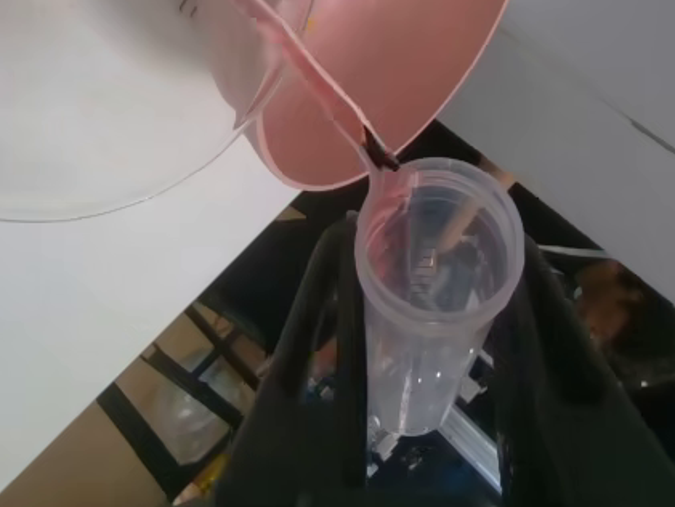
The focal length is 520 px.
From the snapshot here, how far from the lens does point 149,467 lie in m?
0.846

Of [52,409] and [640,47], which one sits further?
[52,409]

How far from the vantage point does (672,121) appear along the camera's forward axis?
0.329m

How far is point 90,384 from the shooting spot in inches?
14.34

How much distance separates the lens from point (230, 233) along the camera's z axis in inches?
14.20

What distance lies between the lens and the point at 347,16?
263 millimetres

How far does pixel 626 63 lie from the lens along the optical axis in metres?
0.322

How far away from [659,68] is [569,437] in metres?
0.316

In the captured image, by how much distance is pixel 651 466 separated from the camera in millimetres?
66

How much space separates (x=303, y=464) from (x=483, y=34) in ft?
0.793

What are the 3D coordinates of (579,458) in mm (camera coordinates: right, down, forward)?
(33, 28, 68)

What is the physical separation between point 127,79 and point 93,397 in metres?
0.250

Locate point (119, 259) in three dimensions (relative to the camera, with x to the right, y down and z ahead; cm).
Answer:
(-11.9, 0.3, 29.7)

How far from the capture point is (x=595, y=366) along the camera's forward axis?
3.17 inches

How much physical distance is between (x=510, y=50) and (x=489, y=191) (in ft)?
1.214

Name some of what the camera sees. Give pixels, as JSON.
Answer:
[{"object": "red-pigment tube", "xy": [424, 294]}]

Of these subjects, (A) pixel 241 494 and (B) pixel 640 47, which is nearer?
(A) pixel 241 494

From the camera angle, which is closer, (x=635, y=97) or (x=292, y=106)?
(x=292, y=106)
